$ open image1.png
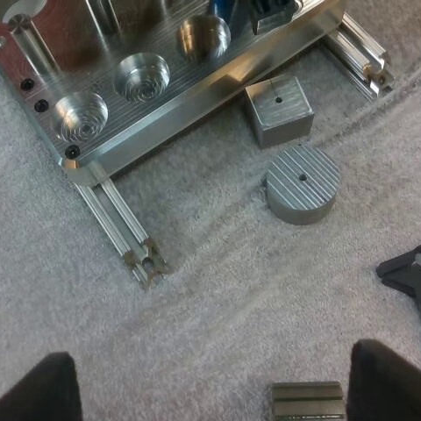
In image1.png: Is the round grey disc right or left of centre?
right

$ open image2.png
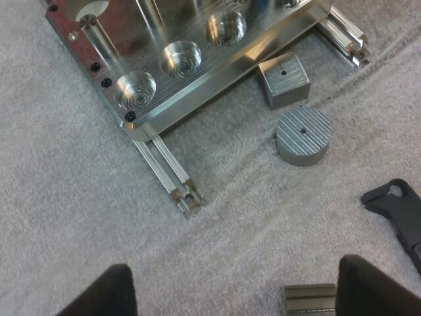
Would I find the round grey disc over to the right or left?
right

